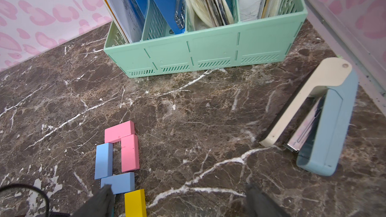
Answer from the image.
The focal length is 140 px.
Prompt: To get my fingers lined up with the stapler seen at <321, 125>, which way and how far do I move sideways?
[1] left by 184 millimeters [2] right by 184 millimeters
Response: 2

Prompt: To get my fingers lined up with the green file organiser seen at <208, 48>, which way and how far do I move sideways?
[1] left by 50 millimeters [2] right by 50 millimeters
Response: 2

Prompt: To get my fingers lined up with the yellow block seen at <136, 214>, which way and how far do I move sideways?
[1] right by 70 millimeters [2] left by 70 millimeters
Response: 2

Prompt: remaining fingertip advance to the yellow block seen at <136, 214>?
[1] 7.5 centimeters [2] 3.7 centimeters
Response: 1

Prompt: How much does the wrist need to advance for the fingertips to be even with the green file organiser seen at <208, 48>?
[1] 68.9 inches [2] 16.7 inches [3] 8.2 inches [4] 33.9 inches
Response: 3

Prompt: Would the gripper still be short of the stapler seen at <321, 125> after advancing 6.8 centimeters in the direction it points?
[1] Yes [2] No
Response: 1

